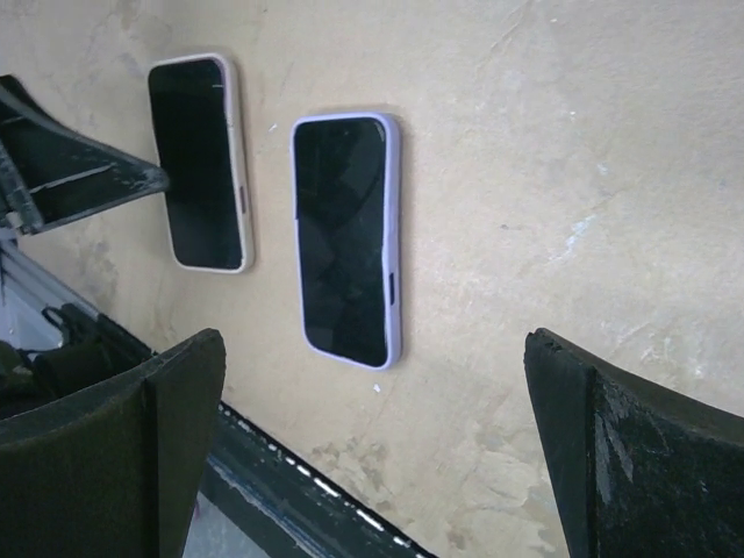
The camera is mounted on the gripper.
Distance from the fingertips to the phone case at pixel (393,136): 0.154 m.
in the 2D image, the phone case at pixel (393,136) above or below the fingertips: Above.
